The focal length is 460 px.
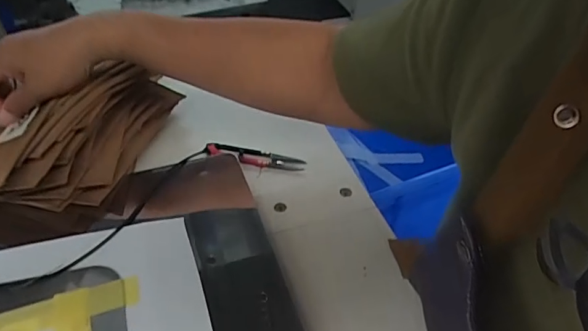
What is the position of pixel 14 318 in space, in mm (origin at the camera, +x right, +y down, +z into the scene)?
(-201, 110, 333)

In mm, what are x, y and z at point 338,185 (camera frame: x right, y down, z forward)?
(44, 20, 467)

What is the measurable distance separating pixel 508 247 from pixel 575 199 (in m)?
0.038

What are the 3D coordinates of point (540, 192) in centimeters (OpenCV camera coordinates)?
(11.5, 1.3, 21.5)

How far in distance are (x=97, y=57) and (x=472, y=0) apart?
12.32 inches

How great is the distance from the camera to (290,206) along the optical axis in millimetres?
447

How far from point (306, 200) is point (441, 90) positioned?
192mm

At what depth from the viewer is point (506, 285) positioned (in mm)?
218

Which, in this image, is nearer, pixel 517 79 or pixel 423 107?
pixel 517 79

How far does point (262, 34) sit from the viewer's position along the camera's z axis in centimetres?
40.2

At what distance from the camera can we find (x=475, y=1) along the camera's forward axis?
0.852ft

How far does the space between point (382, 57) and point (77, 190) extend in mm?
285

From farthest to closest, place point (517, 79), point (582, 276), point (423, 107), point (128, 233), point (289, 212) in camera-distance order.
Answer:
1. point (289, 212)
2. point (128, 233)
3. point (423, 107)
4. point (517, 79)
5. point (582, 276)

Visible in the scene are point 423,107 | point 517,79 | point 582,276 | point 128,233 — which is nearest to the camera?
point 582,276

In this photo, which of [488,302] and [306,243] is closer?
[488,302]

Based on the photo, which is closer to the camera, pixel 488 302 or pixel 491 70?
pixel 488 302

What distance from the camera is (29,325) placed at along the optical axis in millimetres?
331

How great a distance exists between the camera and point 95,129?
43.6 centimetres

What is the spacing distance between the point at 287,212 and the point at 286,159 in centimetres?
7.1

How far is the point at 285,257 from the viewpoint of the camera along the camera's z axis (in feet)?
1.323

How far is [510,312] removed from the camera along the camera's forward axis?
21.2 centimetres

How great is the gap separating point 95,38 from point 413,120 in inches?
10.97

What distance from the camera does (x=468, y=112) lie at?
26.8 centimetres
